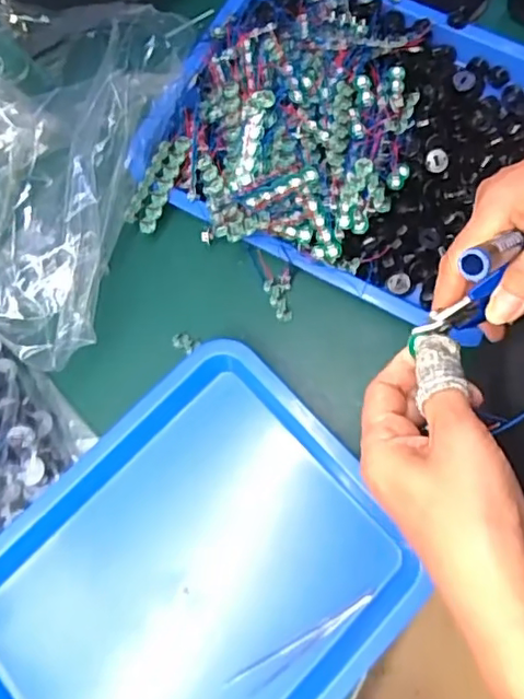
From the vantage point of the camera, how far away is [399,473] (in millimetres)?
285

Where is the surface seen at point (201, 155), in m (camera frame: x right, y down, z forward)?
(-0.055, -0.179, 0.562)

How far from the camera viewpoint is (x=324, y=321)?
559mm

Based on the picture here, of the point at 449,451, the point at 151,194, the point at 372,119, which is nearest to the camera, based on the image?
the point at 449,451

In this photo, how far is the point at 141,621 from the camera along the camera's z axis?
0.57m

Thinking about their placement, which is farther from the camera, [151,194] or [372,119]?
[151,194]

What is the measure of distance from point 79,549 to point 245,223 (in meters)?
0.30

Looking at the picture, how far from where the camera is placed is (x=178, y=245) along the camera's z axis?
0.61m

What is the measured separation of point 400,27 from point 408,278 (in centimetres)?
25.8

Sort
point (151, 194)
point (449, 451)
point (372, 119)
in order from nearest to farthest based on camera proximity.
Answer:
point (449, 451) → point (372, 119) → point (151, 194)

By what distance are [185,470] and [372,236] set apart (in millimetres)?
266

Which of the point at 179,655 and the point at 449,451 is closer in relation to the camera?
the point at 449,451

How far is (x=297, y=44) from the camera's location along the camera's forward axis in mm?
540

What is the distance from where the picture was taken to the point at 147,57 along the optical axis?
0.56 metres

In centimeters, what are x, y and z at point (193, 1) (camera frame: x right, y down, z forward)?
(-7.2, -36.0, 60.8)

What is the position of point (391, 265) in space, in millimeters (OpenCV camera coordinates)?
(115, -76, 544)

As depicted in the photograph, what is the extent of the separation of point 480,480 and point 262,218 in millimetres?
305

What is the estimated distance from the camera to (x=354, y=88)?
0.51m

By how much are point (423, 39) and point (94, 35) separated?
1.016ft

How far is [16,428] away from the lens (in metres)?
0.54

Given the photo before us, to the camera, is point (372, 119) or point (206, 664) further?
point (206, 664)

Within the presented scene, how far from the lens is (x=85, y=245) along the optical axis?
504 millimetres

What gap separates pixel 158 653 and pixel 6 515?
165 millimetres
